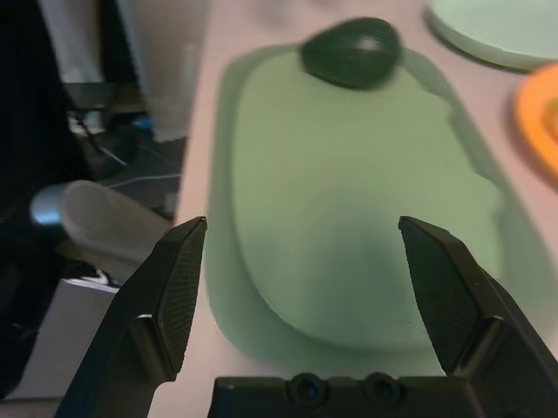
depth reading for the point at (239,340): 19 cm.
3D dist the point at (100,380) to the point at (479,159): 30 cm.
excess range of the point at (384,70) relative to the point at (100,380): 25 cm.
camera-nearest of the point at (290,275) and the point at (75,389): The point at (75,389).
which farther the point at (270,87) or the point at (479,159): The point at (270,87).
